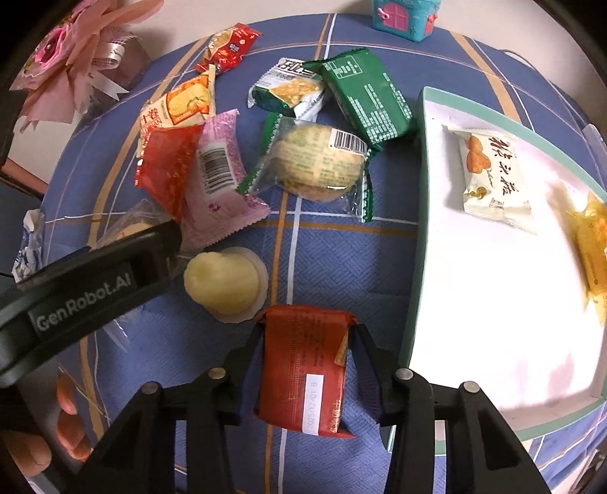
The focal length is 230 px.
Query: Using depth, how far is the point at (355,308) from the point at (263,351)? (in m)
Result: I get 0.063m.
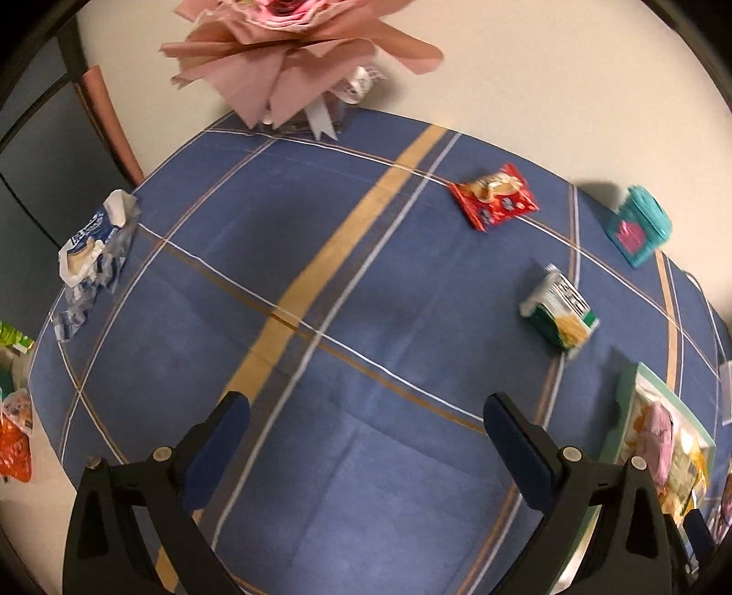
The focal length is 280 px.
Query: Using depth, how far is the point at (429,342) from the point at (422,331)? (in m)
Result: I get 0.010m.
